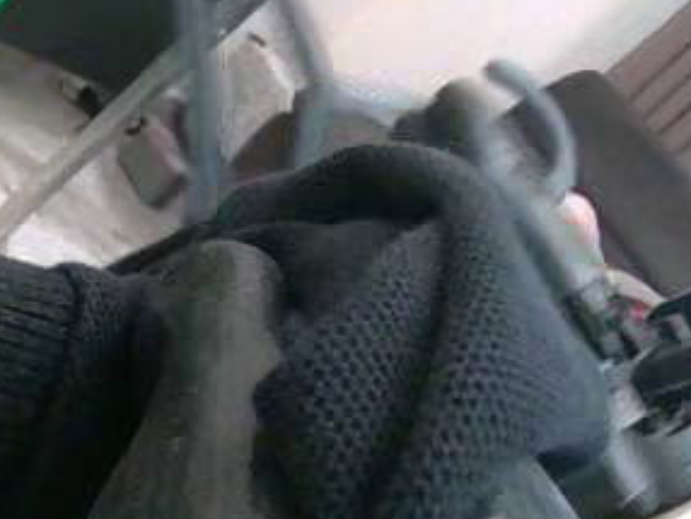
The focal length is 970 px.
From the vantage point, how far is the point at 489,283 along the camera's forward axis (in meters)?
0.072

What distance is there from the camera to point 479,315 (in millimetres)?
69

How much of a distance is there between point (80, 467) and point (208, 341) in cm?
1.8

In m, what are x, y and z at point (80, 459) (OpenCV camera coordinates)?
(-0.023, 0.017, 0.082)

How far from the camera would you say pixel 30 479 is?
0.264 ft

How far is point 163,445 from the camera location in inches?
2.65

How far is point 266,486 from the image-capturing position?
6.1cm

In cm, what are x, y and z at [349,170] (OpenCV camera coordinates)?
(0.0, -0.9, 9.9)

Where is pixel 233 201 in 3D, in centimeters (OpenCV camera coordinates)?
(-1.3, -0.7, 11.4)

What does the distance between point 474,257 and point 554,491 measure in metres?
0.018

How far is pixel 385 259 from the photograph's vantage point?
7.3 centimetres

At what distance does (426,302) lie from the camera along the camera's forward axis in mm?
70

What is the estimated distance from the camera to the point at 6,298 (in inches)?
3.26

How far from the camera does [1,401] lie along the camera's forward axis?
0.080 metres
